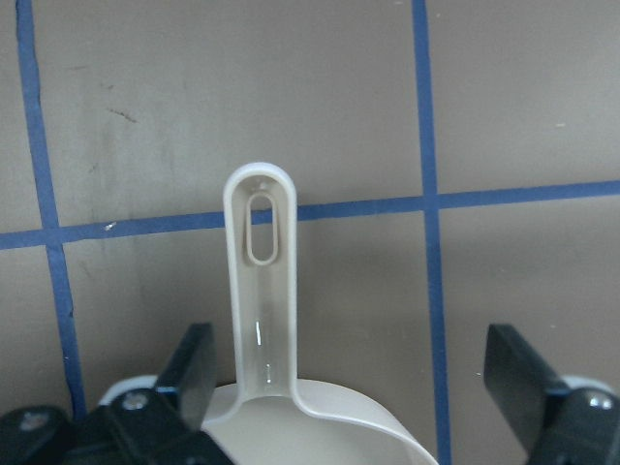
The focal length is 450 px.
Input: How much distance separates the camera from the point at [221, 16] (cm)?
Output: 28 cm.
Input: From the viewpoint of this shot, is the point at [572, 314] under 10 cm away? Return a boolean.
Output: False
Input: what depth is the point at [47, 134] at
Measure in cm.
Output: 27 cm.
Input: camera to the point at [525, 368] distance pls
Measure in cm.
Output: 12 cm.
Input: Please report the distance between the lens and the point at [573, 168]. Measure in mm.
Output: 293 mm.
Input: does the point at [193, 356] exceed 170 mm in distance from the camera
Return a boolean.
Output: False
